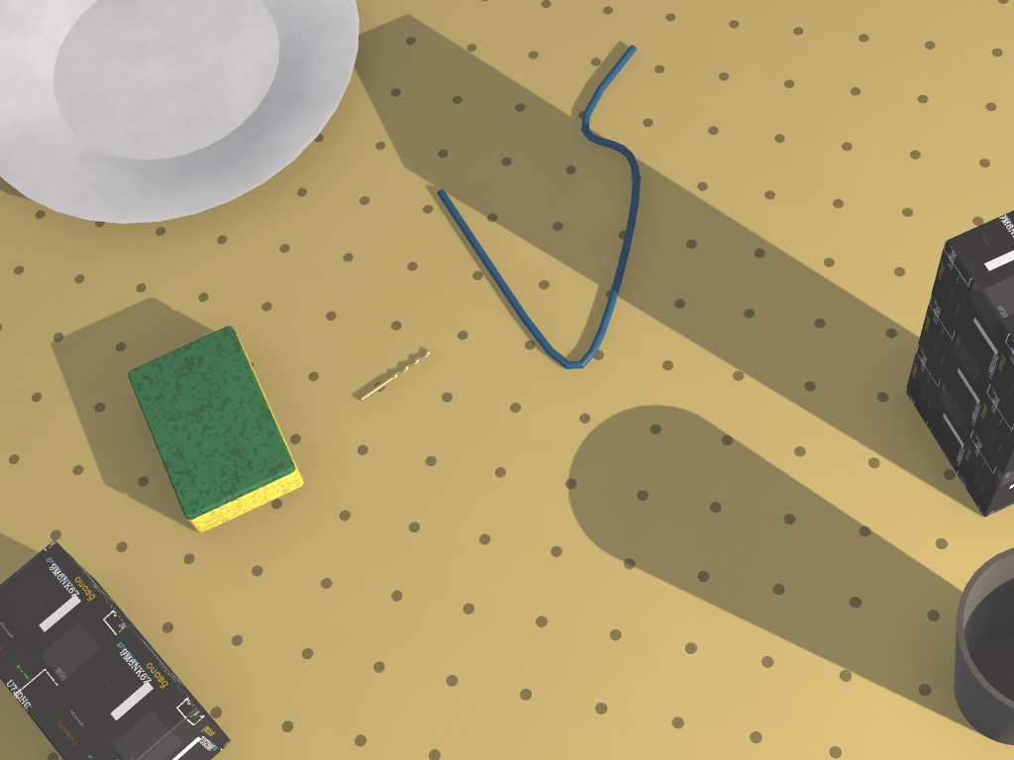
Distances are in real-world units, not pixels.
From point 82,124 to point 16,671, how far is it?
0.397m

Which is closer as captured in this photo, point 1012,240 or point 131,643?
point 1012,240

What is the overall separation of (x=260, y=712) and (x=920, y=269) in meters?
0.463

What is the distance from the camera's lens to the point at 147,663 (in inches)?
33.76

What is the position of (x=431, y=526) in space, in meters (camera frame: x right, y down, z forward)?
(-0.043, 0.084, 0.950)

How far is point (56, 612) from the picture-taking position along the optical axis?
87.5 cm

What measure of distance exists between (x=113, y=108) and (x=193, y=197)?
4.08 inches

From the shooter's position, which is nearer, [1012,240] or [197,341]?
[1012,240]

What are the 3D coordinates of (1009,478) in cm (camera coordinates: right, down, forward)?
(26.5, 5.2, 87.2)

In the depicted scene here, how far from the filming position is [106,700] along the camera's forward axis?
85.1 centimetres

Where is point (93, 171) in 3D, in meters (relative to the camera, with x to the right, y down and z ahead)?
(-0.267, -0.135, 1.071)

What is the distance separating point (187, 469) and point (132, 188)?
0.213 metres

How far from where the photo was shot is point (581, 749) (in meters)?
0.886

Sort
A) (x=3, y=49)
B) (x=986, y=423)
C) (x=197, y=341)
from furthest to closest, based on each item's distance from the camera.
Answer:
(x=3, y=49)
(x=197, y=341)
(x=986, y=423)

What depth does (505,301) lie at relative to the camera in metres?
1.009

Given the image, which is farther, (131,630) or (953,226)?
(953,226)

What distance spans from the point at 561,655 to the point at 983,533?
242mm

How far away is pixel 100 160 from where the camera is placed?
1.078 m

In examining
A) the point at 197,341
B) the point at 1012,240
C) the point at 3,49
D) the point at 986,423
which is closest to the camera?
the point at 1012,240

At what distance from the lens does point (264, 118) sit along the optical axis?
1.077 m

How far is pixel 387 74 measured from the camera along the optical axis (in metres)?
1.091

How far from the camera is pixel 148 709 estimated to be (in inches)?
33.34
